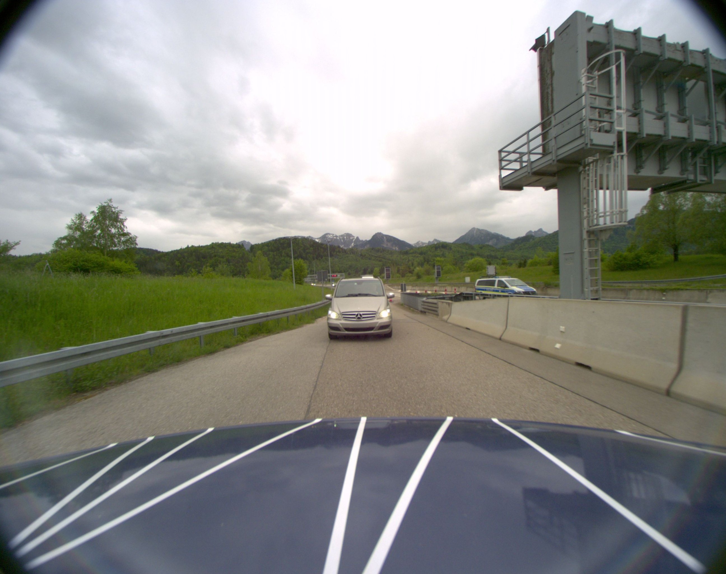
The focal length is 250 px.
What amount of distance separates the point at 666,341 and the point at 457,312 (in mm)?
6284

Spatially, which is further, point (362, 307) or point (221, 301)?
point (221, 301)

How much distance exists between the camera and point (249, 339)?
8.67 metres

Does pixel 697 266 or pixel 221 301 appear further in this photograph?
pixel 697 266

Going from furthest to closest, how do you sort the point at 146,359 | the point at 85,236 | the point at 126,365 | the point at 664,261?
the point at 664,261
the point at 85,236
the point at 126,365
the point at 146,359

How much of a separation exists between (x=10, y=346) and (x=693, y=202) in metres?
55.8

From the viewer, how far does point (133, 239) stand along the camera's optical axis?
33666 millimetres

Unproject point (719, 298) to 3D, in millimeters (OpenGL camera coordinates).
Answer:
(19313, -446, -13883)

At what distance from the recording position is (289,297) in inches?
744

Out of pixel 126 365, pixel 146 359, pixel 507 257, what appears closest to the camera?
pixel 146 359

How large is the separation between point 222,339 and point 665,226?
55045mm

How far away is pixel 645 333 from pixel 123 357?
27.1 ft

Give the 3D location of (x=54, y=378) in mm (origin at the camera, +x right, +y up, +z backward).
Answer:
(-4292, -1221, -3527)

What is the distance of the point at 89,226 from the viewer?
30.3m

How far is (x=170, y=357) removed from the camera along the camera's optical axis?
5457mm

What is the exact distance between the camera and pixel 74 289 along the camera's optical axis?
9.65m

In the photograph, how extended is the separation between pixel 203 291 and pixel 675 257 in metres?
59.2

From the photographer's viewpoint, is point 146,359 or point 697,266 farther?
point 697,266

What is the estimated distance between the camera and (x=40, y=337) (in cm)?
566

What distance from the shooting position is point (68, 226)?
3036cm

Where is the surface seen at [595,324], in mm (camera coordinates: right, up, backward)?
(3915, -583, -4313)

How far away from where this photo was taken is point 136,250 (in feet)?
114

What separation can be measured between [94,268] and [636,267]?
61.6 m
